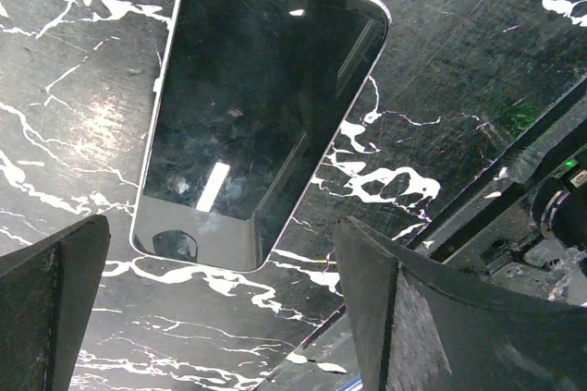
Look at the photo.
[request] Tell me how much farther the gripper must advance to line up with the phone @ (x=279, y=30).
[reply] 4.5 centimetres
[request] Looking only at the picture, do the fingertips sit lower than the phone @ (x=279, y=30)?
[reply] yes
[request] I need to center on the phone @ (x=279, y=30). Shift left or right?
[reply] right
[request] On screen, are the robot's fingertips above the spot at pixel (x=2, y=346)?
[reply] yes
